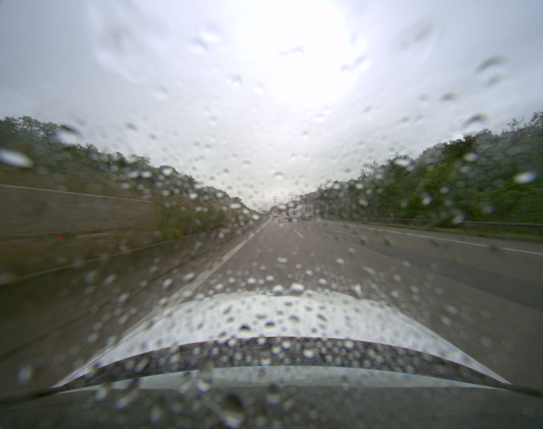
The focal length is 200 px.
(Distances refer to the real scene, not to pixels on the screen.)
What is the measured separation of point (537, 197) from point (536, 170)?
608 centimetres

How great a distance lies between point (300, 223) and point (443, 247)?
40.6m

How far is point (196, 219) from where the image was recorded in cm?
820

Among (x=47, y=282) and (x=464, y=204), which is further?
(x=464, y=204)

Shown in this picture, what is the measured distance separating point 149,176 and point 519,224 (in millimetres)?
81043

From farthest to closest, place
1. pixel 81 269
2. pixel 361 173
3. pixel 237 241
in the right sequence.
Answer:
pixel 361 173
pixel 237 241
pixel 81 269

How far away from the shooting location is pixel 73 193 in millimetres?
3920

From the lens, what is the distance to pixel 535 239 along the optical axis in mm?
9682

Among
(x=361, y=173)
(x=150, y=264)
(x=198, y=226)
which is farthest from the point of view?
(x=361, y=173)

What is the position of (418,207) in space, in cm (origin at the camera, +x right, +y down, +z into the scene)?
(1786, -69, 2540)

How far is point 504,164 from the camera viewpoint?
1195 inches

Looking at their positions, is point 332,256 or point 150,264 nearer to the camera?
point 150,264

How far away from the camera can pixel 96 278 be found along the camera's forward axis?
3.55 metres

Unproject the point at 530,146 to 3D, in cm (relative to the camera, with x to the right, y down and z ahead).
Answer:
(3443, -896, 2744)

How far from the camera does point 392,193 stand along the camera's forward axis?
101 feet

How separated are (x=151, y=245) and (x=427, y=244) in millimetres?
11066

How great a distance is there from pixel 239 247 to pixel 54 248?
22.2 ft

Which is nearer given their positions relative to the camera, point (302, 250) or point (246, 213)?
point (302, 250)

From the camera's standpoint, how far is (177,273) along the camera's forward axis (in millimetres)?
5632

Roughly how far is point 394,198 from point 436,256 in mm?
25396

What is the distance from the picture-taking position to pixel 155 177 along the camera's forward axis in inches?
2606

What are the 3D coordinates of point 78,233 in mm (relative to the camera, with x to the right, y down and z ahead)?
(-3707, 377, 3834)

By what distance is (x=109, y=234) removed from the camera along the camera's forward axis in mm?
4672
